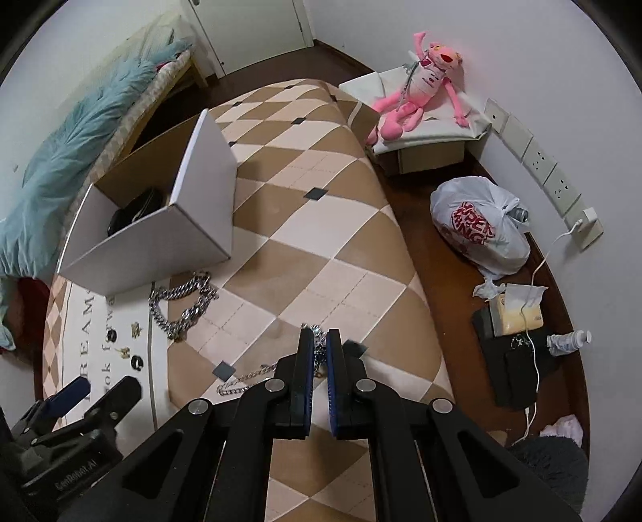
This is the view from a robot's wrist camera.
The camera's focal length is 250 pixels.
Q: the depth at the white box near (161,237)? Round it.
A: about 14 centimeters
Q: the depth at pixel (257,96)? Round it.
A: about 30 centimeters
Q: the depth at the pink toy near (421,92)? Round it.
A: about 54 centimeters
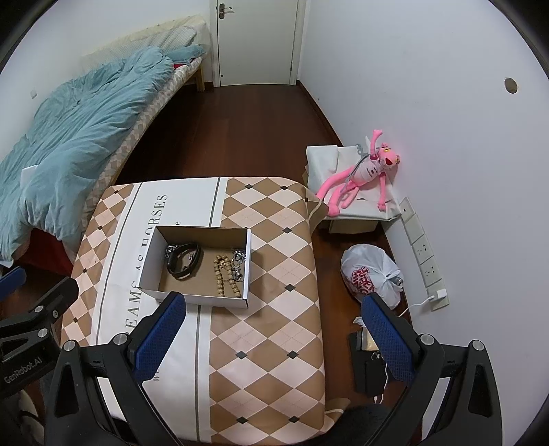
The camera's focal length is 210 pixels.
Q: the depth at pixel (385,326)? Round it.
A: about 8 centimeters
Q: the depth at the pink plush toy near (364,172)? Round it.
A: about 80 centimeters
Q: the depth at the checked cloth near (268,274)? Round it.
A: about 38 centimeters
